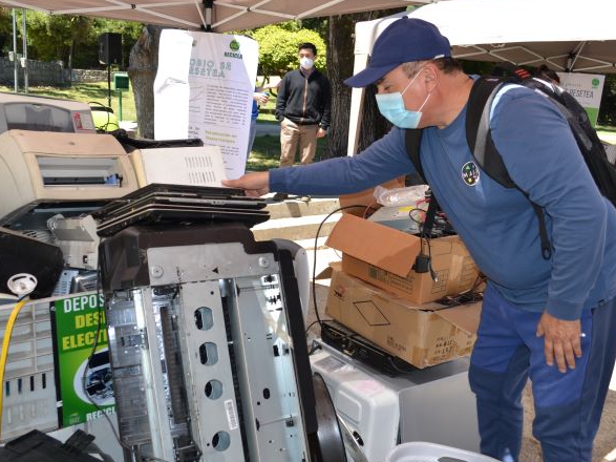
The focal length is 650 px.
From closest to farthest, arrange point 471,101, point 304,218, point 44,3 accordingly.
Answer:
point 471,101 → point 44,3 → point 304,218

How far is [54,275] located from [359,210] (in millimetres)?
1782

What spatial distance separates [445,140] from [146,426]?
1.19 meters

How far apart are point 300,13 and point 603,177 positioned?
3376mm

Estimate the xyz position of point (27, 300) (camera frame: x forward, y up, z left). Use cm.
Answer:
(184, -19, 77)

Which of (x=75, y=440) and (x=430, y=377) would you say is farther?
(x=430, y=377)

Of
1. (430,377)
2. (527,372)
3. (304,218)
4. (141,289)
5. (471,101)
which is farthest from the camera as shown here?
(304,218)

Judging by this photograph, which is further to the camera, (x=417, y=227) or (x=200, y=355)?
(x=417, y=227)

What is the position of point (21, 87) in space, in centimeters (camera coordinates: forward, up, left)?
(2196, 472, 942)

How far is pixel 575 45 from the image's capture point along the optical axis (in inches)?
332

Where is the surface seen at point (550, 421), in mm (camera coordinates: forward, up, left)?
(2025, -603, -767)

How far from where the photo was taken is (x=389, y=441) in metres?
2.59

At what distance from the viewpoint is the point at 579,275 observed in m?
1.78

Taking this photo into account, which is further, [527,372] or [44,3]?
[44,3]

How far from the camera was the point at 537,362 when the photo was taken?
204 centimetres

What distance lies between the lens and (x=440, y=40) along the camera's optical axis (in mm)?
1945

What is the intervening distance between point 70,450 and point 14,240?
0.73 metres

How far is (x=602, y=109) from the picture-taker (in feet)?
85.1

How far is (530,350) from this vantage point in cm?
211

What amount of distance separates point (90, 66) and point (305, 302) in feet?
110

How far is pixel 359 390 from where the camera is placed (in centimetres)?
262

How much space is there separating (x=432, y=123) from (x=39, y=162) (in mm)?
1455

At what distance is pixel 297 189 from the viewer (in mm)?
2397
